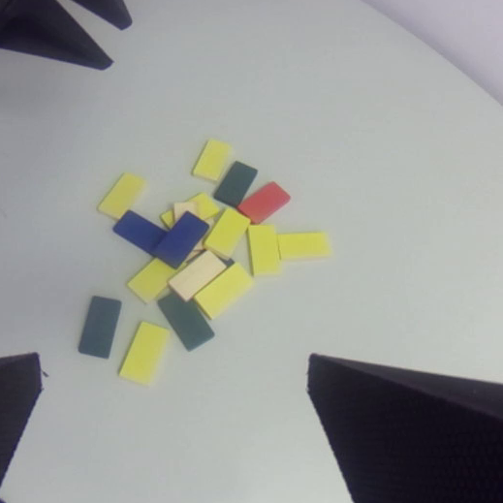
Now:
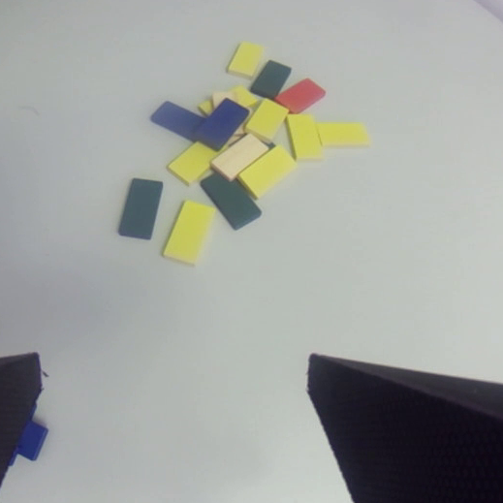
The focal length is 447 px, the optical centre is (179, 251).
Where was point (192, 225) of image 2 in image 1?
[147, 347]
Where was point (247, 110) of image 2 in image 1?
[207, 224]
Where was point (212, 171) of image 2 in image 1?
[169, 290]
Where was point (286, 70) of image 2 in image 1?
[252, 172]
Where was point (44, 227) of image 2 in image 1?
[10, 339]
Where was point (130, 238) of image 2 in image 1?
[89, 356]
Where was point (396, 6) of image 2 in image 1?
[375, 85]
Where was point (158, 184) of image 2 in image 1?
[117, 303]
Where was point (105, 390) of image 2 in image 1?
[65, 495]
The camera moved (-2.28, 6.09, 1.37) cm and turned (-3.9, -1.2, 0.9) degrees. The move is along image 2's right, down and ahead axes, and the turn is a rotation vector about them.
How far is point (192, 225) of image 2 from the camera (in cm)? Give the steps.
Same point in image 1: (147, 347)
Lens distortion: small
With the camera's turn undone = (147, 347) rotated by (3.9, 1.2, -0.9) degrees = (158, 316)
Disparity in y = 316 − 225 = 91 px
Pixels from centre = 316 − 251 = 65 px
Depth = (focal length × move down − pixels from centre × move ahead) / disparity = (447 × 6.09 − 65 × 1.37) / 91 = (2722.23 − 89.05) / 91 = 2633.18 / 91 = 28.9 cm
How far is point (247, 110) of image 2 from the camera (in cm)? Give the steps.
Same point in image 1: (207, 224)
Lens distortion: too large to triangulate
Estimated depth ≈ 31.0 cm
